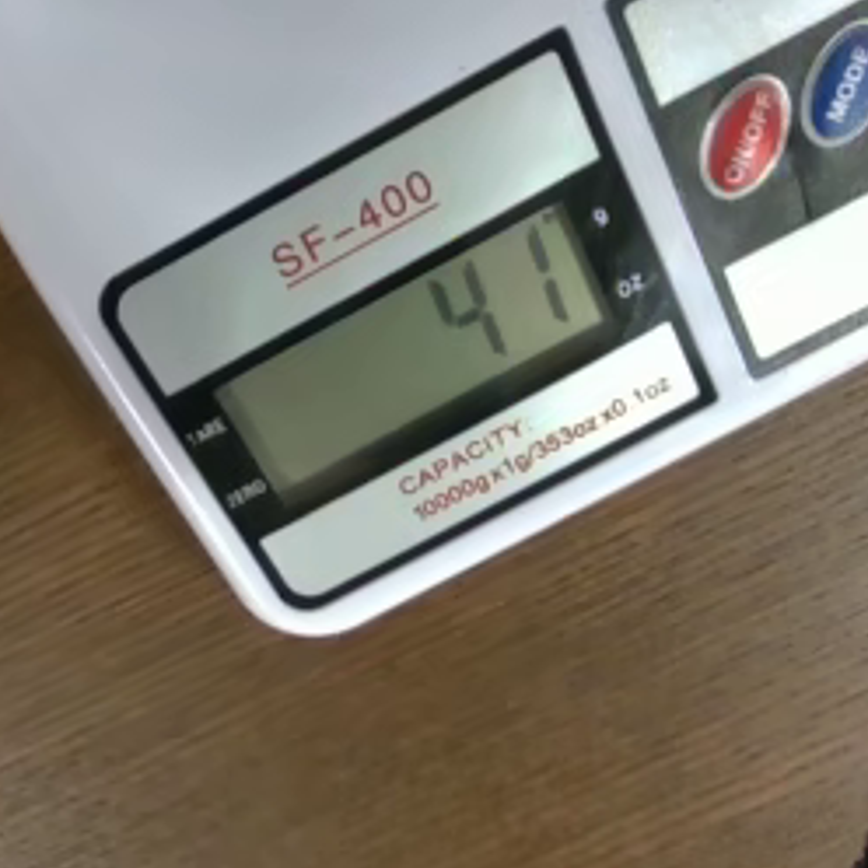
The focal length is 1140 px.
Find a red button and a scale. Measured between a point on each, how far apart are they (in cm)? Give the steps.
Red button: pixel (747, 127), depth ≈ 14.7 cm
Scale: pixel (498, 145), depth ≈ 14.5 cm
Offset across the image ≈ 3.3 cm
Depth offset = 14.7 − 14.5 = 0.2 cm
Distance = √(offset across the image² + depth offset²) = √(3.3² + 0.2²) = 3.3 cm
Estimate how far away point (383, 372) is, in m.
0.155
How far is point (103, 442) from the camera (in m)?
0.175
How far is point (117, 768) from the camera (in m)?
0.191
